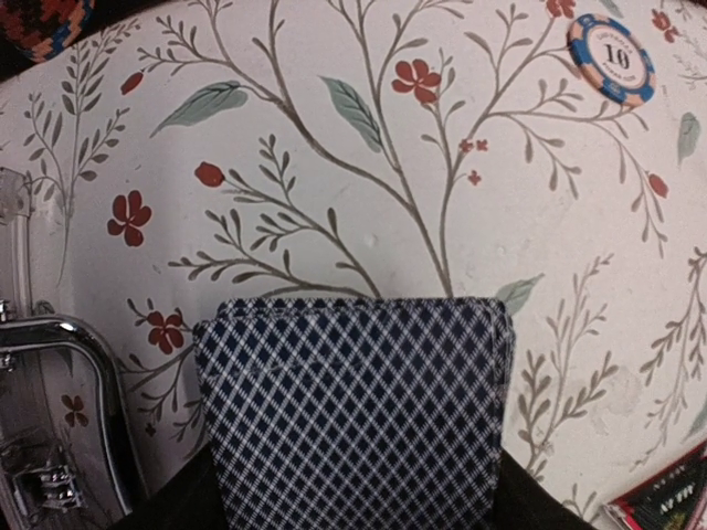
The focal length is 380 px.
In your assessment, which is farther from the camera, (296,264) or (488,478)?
(296,264)

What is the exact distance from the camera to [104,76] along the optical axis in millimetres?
104

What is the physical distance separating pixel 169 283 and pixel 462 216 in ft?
0.275

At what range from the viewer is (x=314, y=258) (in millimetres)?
99

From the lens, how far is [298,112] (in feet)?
0.333

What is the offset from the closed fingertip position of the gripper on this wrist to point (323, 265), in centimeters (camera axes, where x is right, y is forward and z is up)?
(-0.8, 0.5, 5.0)

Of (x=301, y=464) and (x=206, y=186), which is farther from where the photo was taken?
(x=206, y=186)

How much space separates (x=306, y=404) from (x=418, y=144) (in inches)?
2.89

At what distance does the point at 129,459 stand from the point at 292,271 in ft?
0.255

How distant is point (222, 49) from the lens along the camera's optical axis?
103 mm

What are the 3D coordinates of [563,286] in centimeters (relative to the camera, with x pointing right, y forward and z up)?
(6.2, 9.7, -0.8)

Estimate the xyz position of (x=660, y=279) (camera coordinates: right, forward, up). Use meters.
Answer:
(0.104, 0.097, -0.007)

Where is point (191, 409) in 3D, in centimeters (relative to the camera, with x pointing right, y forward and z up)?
(-4.6, 9.6, -4.3)

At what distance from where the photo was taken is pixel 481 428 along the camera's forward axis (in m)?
0.066

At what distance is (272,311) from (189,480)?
0.136 feet

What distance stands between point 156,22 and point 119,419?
13.3 centimetres

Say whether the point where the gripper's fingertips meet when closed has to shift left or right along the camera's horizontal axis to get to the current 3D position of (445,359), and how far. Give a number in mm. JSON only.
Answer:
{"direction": "right", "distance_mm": 18}

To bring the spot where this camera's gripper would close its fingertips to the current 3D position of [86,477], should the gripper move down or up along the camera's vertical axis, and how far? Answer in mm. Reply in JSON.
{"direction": "down", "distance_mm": 24}

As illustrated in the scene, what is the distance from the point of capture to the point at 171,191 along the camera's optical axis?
0.100 metres

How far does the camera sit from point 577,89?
0.333ft

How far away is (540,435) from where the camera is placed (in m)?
0.094

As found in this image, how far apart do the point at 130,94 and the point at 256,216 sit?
0.065 metres

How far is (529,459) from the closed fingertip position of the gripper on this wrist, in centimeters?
5.4

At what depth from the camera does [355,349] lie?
7.0 cm

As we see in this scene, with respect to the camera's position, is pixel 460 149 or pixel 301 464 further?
pixel 460 149
